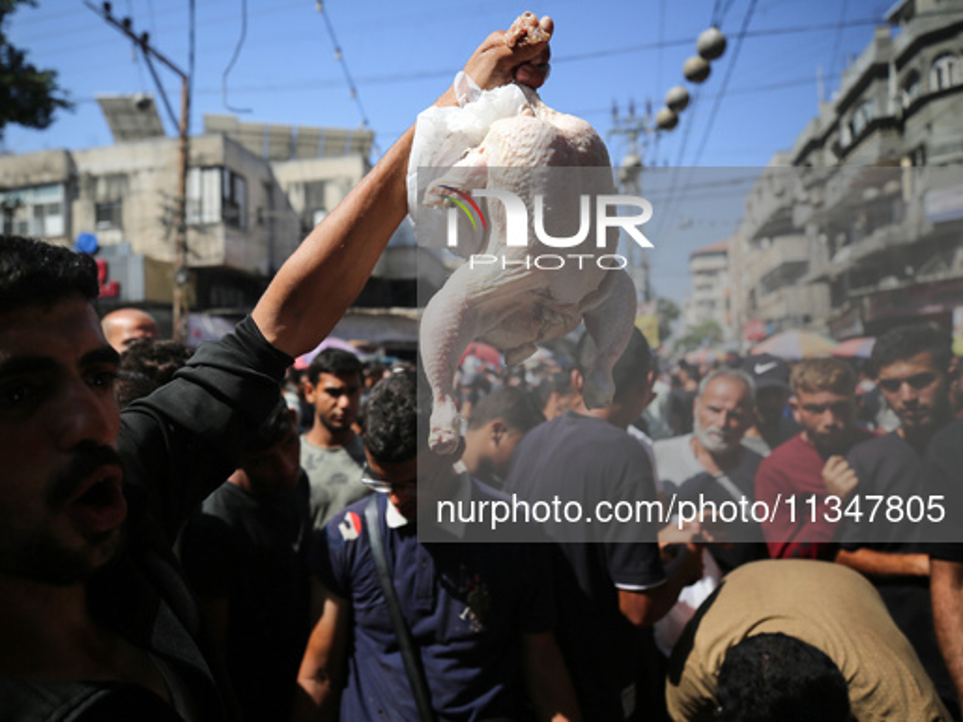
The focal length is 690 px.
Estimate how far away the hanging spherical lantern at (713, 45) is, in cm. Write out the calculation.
Edge pixels: (712, 26), (712, 60)
True size ≈ 31.6 cm
Size in the image = 60 − 26 = 34 px
Depth = focal length × true size ÷ size in the image = 690 × 31.6 ÷ 34 = 641.3 cm
